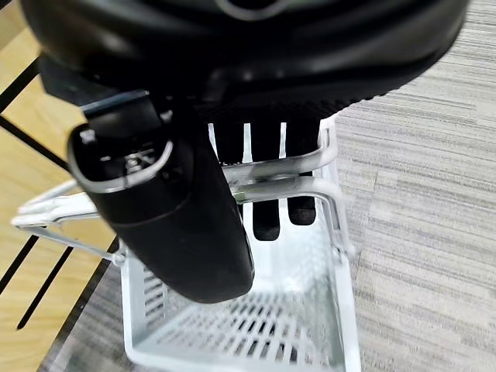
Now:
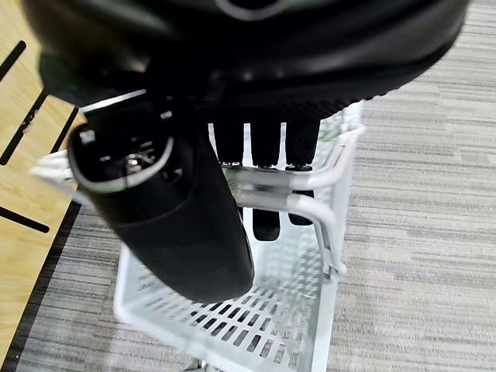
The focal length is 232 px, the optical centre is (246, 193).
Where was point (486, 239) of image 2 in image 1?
out of view
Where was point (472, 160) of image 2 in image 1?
out of view
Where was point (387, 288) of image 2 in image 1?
[450, 344]
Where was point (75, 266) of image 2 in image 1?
hidden
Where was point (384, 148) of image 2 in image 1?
[481, 180]
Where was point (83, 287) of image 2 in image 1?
hidden
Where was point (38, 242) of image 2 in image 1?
hidden
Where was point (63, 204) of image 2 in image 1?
hidden
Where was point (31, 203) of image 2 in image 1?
hidden
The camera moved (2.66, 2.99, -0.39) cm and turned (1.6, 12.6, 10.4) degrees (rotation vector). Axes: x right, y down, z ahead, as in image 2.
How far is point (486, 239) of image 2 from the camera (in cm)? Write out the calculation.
Match in image 1: out of view, so can't triangulate
Estimated depth ≈ 60.4 cm
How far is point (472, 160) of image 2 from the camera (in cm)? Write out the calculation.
Match in image 1: out of view, so can't triangulate
Estimated depth ≈ 71.8 cm
